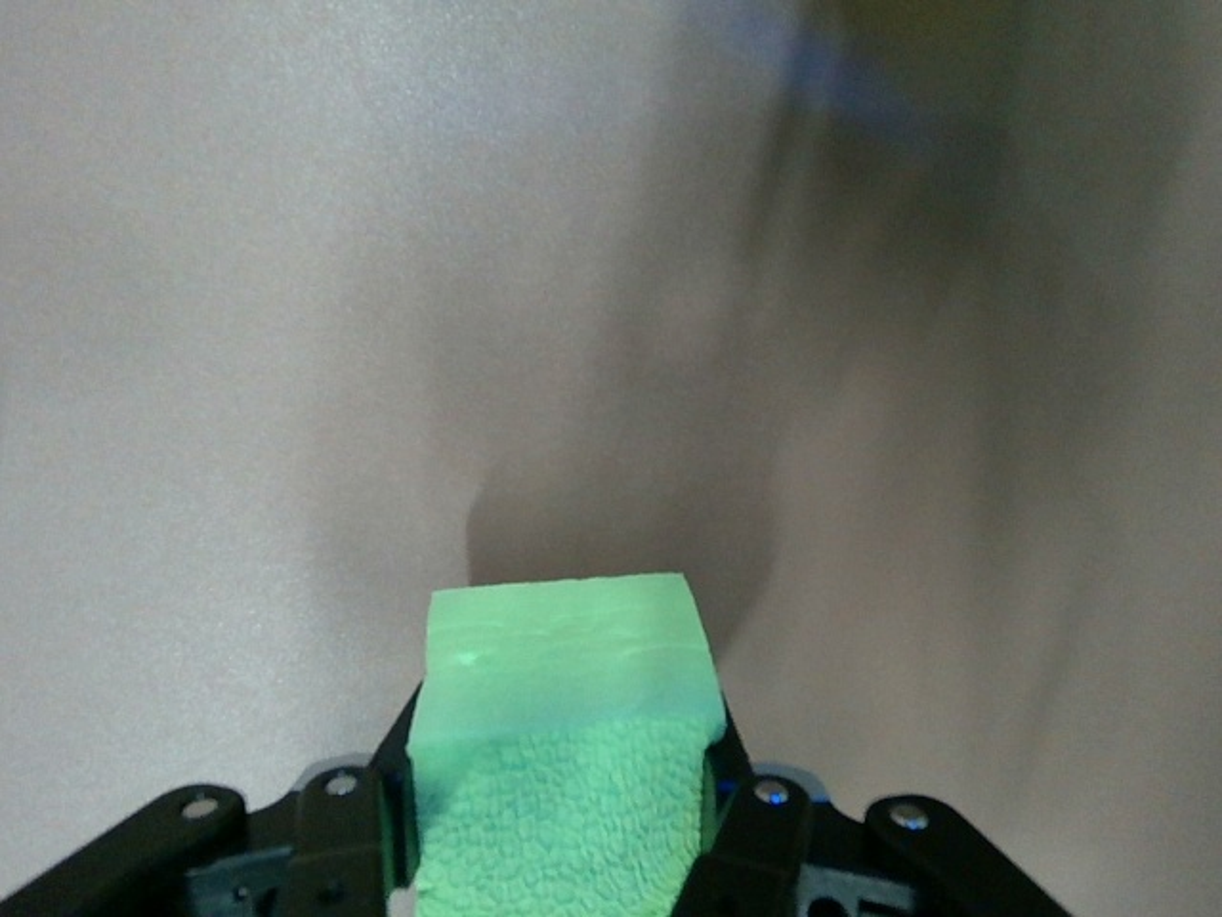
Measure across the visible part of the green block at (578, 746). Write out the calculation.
Real size ≈ 5.2 cm
Edge pixels: (409, 746), (707, 746)
Size in pixels = 707 - 409 = 298 px
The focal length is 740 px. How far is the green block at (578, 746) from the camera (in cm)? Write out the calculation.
Distance from the camera = focal length · real size / size in pixels = 740 · 5.2 / 298 = 12.9 cm
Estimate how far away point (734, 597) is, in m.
0.209
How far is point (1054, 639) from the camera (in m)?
0.231
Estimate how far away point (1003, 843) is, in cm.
24.5
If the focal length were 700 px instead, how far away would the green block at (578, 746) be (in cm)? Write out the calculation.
Distance from the camera = focal length · real size / size in pixels = 700 · 5.2 / 298 = 12.2 cm
